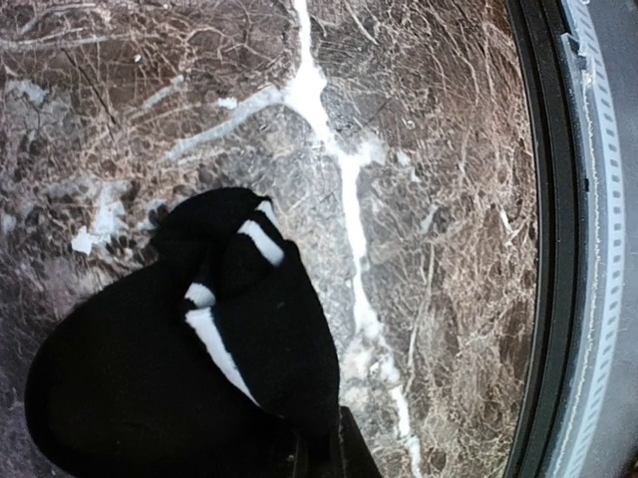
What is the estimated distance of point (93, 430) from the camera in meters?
0.071

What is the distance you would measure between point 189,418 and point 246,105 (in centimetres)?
8.8

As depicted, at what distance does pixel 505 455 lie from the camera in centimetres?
13.9

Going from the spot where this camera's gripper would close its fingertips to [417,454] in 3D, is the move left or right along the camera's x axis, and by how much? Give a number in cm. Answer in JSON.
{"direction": "right", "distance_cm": 4.1}

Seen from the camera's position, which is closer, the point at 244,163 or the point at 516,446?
the point at 244,163

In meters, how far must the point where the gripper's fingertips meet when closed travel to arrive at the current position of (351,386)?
0.017

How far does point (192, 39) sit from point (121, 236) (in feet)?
0.195

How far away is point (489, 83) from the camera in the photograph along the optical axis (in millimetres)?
123

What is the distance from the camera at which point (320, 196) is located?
9.8 centimetres

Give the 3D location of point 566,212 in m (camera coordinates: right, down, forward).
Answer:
(0.135, -0.015, 0.146)

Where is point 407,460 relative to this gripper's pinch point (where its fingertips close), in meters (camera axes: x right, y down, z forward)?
(0.036, 0.035, 0.022)

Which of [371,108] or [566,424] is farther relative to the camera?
[566,424]

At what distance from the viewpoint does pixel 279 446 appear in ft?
0.242

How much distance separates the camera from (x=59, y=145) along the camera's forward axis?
0.072m

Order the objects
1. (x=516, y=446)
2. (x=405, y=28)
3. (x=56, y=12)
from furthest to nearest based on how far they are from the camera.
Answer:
(x=516, y=446), (x=405, y=28), (x=56, y=12)

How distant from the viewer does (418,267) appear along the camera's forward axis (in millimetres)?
111

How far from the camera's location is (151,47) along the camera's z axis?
0.261ft

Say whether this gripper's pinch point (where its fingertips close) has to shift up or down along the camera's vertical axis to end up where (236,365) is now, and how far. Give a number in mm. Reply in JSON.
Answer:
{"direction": "up", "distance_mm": 26}

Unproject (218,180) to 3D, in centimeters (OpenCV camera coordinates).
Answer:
(-2.5, -1.6, 8.8)

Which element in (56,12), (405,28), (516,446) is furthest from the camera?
(516,446)

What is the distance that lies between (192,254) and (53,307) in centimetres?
4.4

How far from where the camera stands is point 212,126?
3.43 inches

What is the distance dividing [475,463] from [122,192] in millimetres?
186

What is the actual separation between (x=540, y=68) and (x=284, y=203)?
161 mm

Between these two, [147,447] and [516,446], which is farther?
[516,446]

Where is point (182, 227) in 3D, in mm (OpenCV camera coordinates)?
(-32, -3, 82)

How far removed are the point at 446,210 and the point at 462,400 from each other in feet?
0.261
